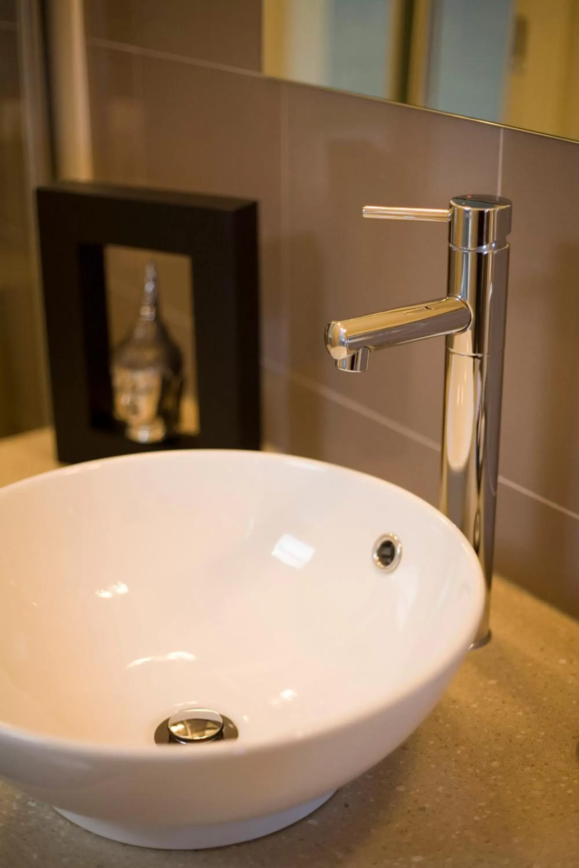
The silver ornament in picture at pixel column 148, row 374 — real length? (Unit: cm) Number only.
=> 17
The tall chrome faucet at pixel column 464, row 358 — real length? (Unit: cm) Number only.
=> 33
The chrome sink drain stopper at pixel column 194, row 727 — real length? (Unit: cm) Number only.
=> 6
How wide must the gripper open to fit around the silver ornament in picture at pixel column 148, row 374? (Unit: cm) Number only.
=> 6
